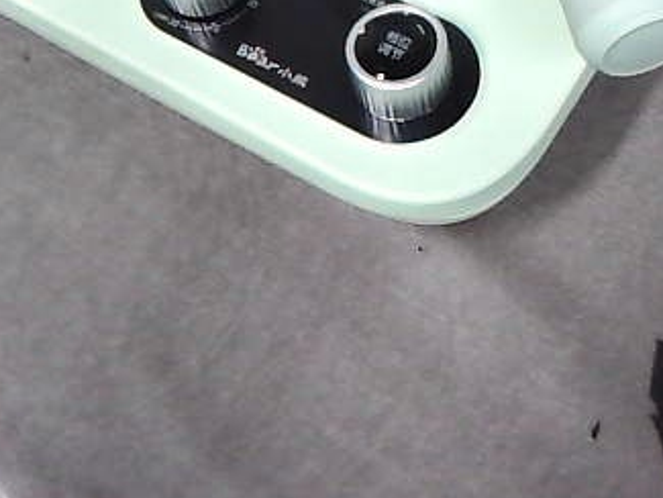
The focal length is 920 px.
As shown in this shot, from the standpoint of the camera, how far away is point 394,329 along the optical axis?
13.06 inches

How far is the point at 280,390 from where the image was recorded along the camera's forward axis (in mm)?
331

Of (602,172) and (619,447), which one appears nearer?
(619,447)

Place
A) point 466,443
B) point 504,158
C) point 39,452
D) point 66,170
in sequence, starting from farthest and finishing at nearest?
point 66,170 → point 39,452 → point 466,443 → point 504,158

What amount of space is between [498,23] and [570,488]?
153mm

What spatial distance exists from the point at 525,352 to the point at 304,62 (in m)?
0.12

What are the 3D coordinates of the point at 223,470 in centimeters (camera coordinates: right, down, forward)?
(-3.7, 7.5, 32.4)

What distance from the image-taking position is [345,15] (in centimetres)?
31.4

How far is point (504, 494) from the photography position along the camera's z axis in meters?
0.31

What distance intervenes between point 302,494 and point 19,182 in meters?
0.17

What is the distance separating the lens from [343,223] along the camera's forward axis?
0.35 m

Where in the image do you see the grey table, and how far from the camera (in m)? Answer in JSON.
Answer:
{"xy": [251, 337], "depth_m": 0.339}

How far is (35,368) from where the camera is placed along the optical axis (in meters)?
0.35

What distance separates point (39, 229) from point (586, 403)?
21.6cm

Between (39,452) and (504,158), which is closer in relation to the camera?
(504,158)

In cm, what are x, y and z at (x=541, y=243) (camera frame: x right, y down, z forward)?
(7.5, -0.2, 33.4)

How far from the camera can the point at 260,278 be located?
1.136 ft

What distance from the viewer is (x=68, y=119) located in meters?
0.39
